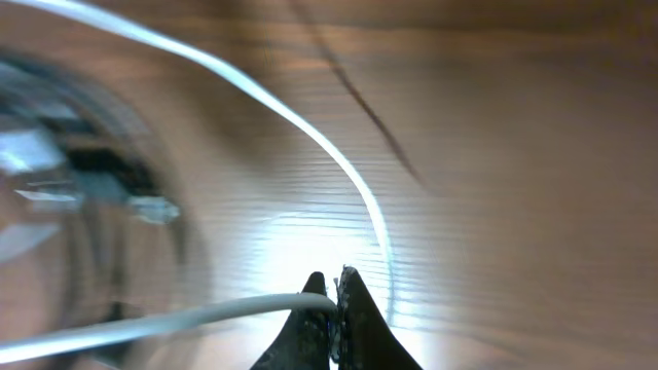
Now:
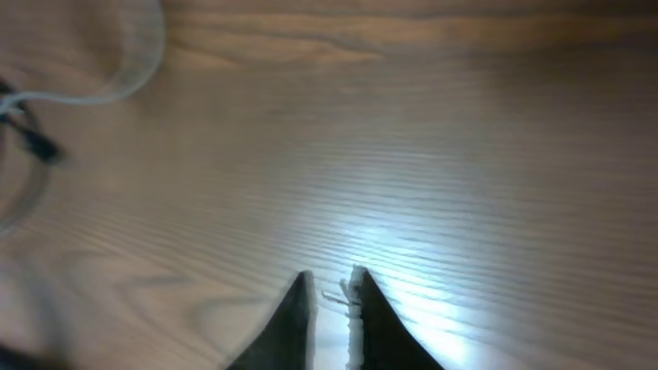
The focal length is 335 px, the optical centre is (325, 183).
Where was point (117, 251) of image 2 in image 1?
[16, 300]
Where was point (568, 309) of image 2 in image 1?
[518, 294]
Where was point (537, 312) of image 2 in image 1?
[494, 301]
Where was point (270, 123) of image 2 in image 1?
[220, 137]
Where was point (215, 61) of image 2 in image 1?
[149, 69]
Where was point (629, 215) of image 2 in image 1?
[561, 206]
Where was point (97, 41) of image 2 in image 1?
out of view
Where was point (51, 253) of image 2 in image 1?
out of view
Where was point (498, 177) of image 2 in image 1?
[454, 181]
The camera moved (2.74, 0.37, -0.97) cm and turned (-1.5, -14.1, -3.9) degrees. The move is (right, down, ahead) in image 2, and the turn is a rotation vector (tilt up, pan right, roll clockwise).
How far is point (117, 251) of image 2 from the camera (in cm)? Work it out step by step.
In image 1: (16, 300)
Lens distortion: small
Corrected for the turn = (16, 300) rotated by (1.5, 14.1, 3.9) degrees = (139, 257)
Parallax in x = 139 − 117 = 22 px
Pixels from centre = 139 − 325 = -186 px
Depth = (focal length × move right − pixels from centre × move ahead) ÷ parallax = (335 × 2.74 − (-186) × (-0.97)) ÷ 22 = (917.9 − 180.42) ÷ 22 = 737.48 ÷ 22 = 33.5 cm
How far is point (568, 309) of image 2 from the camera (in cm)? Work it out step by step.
In image 1: (518, 294)
Lens distortion: small
Corrected for the turn = (518, 294) rotated by (1.5, 14.1, 3.9) degrees = (636, 324)
Parallax in x = 636 − 568 = 68 px
Pixels from centre = 636 − 325 = 311 px
Depth = (focal length × move right − pixels from centre × move ahead) ÷ parallax = (335 × 2.74 − 311 × (-0.97)) ÷ 68 = (917.9 − (-301.67)) ÷ 68 = 1219.57 ÷ 68 = 17.9 cm
